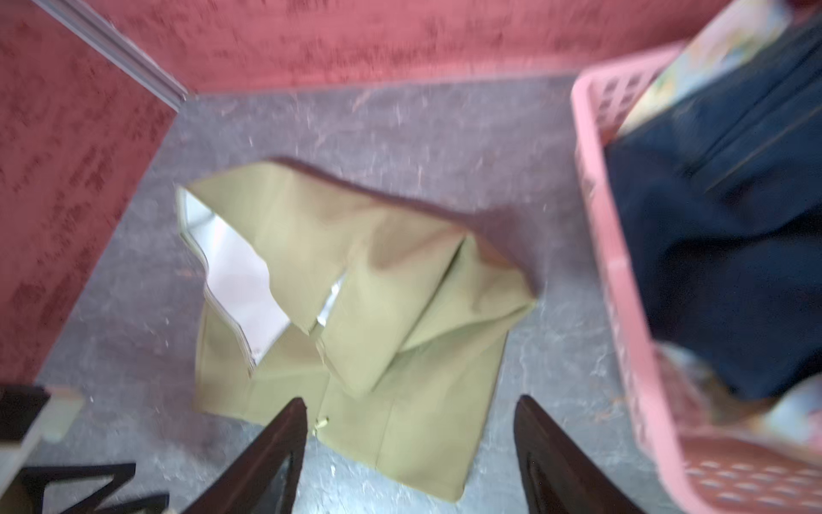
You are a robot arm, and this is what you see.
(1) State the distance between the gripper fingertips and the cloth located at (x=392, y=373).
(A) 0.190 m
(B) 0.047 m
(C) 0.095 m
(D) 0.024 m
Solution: (A)
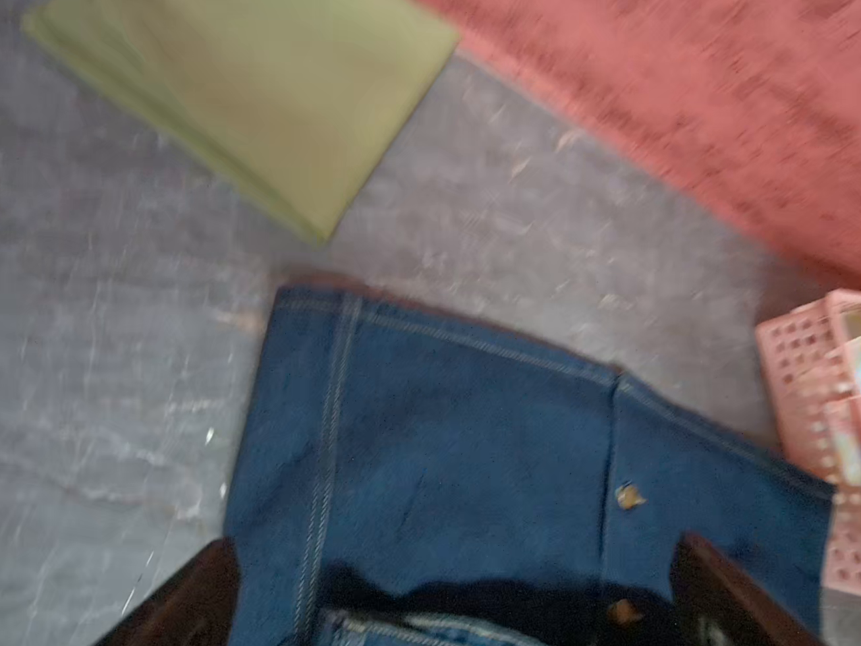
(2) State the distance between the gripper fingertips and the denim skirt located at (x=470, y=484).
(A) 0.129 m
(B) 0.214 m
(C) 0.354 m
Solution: (B)
